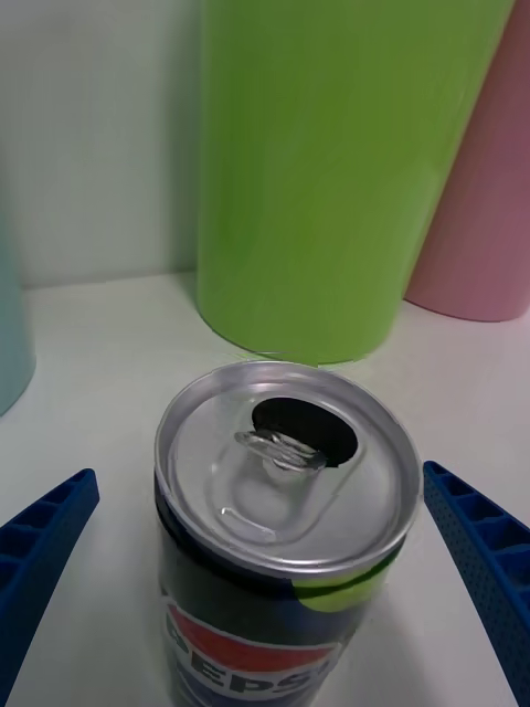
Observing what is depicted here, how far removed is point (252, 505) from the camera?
76mm

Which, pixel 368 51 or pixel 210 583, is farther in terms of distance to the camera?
pixel 368 51

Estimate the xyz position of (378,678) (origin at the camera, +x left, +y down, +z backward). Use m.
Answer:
(-0.038, 0.108, -0.144)

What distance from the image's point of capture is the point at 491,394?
0.281m

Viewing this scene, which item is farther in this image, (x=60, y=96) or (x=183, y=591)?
(x=60, y=96)

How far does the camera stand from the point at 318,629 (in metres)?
0.078

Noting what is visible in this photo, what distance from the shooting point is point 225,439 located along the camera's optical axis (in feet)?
0.284

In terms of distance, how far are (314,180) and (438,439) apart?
15.5 centimetres

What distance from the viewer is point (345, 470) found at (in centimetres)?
8.5

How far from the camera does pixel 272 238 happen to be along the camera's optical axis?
0.792 feet

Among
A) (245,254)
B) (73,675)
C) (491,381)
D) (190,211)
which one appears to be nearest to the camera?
(73,675)

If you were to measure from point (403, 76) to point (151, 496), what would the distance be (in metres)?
0.217

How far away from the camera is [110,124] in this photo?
0.920ft

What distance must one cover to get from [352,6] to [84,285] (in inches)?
9.84

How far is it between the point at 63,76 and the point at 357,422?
279 millimetres

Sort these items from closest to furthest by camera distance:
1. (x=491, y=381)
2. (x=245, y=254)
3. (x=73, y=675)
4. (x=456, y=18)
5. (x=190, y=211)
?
(x=73, y=675), (x=456, y=18), (x=245, y=254), (x=491, y=381), (x=190, y=211)

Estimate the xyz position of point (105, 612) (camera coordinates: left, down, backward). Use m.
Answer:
(0.056, 0.090, -0.151)

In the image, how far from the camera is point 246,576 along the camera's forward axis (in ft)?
0.230

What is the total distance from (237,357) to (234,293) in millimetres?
41

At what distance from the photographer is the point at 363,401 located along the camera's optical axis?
10.0cm

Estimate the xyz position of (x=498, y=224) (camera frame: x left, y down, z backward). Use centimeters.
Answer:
(-17.1, -9.5, -31.4)

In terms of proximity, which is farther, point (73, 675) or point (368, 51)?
point (368, 51)

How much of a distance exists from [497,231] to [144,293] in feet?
0.876
